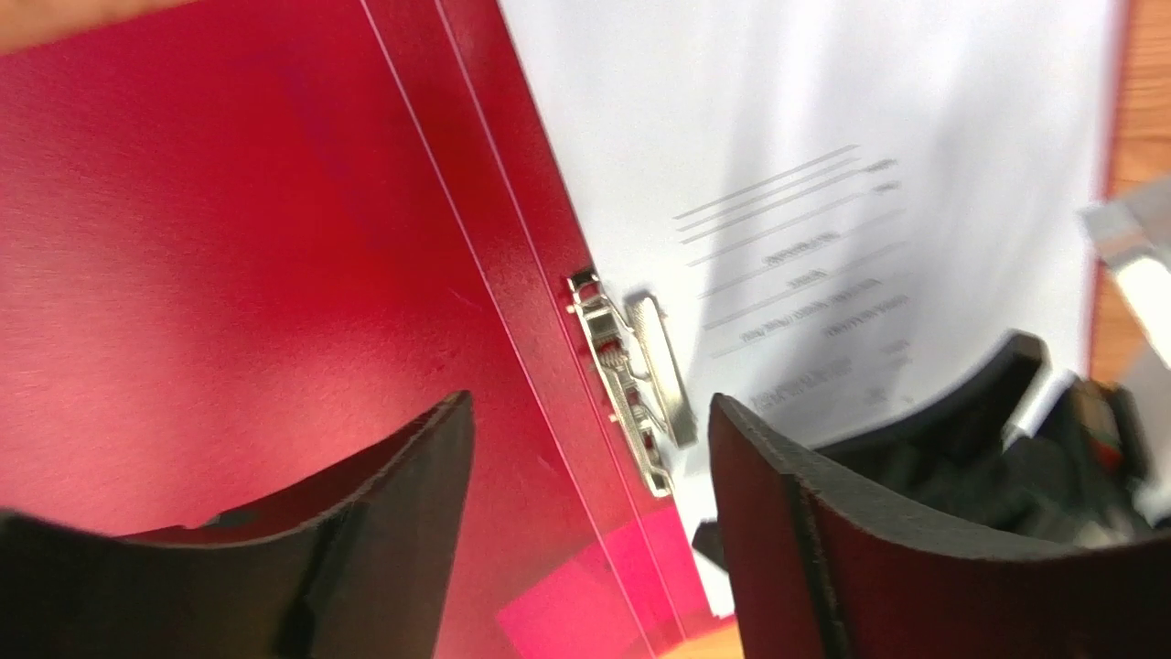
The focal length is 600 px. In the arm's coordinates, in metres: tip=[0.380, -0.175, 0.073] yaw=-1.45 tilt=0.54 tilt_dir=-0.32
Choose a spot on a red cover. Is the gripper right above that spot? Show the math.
Red cover: pixel (295, 248)
Spot straight below the gripper: (546, 320)
Offset right in the image ~ -0.076 m
Offset up in the image ~ 0.030 m
Image right, in the arm's axes = (cos(yaw), sin(yaw)) = (cos(-1.45), sin(-1.45)) = (0.121, -0.993)
Image up, in the arm's axes = (-sin(yaw), cos(yaw)) = (0.993, 0.121)
Move = offset right * image right + offset up * image up = -0.076 * (0.121, -0.993) + 0.030 * (0.993, 0.121) = (0.021, 0.079) m
Goal = tip + move = (0.380, -0.175) + (0.021, 0.079) = (0.401, -0.096) m
Distance to move = sqrt(0.021**2 + 0.079**2) = 0.082 m
Lined up (within 0.02 m)? 0.082 >= 0.02, so no
